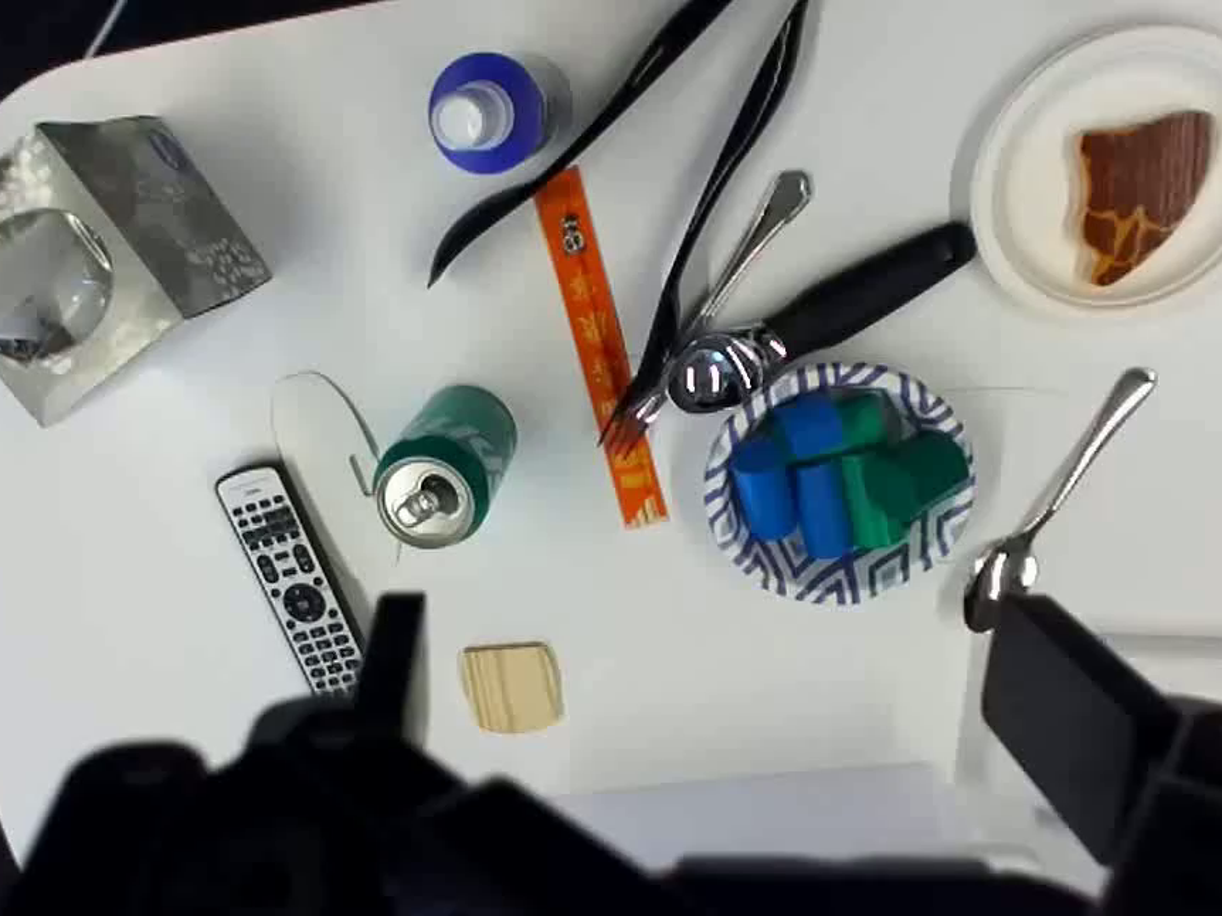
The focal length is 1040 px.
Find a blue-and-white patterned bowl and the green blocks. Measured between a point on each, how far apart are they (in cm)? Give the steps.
Blue-and-white patterned bowl: at (828, 577), depth: about 63.3 cm
Green blocks: at (882, 496), depth: about 57.6 cm
Difference across the image: about 5.0 cm
Depth difference = 63.3 - 57.6 = 5.7 cm
Straight-line distance = sqrt(difference across the image^2 + depth difference^2) = sqrt(5.0^2 + 5.7^2) = 7.6 cm
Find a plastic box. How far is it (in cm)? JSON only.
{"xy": [786, 813], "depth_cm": 71.0}
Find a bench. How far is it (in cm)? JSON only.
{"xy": [77, 580], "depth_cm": 75.5}
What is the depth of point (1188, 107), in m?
0.532
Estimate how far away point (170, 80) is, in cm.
60.9
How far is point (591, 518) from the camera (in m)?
0.675
